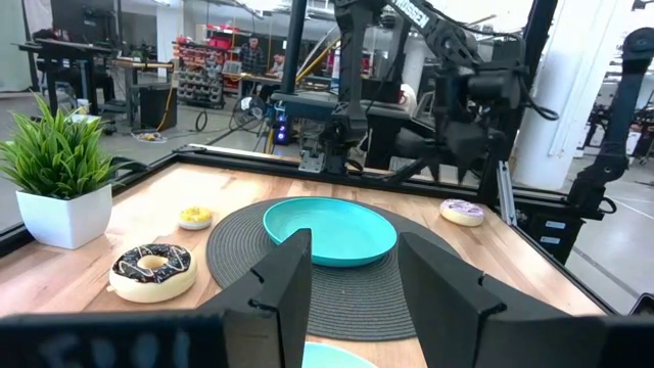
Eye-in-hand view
Find the depth of the spot at [358, 63].
Answer:
About 655mm
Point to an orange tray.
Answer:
Not visible
At which pixel can you see the round grey mat, and how far away, in millimeters?
Answer:
[347, 291], 413mm
What's the distance between the teal plate at [329, 229] and the spot at [438, 192]?
Answer:
About 366mm
What depth would a depth sensor at the camera report for the chocolate donut at [151, 268]?
Answer:
About 332mm
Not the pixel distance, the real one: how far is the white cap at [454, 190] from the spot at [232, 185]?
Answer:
Not visible
What's the distance from my viewpoint to the spot at [456, 103]?
Answer:
About 571mm
